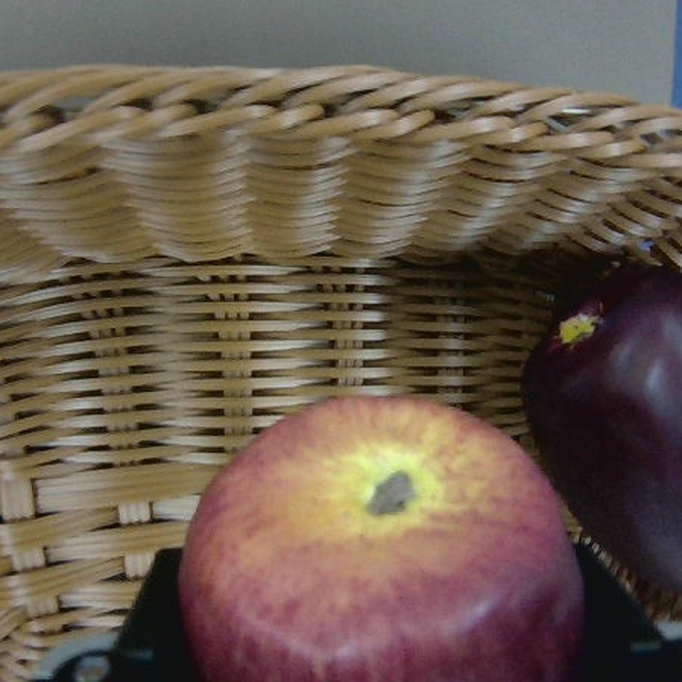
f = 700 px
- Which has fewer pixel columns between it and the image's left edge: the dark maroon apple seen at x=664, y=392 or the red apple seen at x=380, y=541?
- the red apple
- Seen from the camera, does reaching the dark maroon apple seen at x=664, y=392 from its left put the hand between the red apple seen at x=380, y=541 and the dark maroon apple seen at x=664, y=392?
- yes
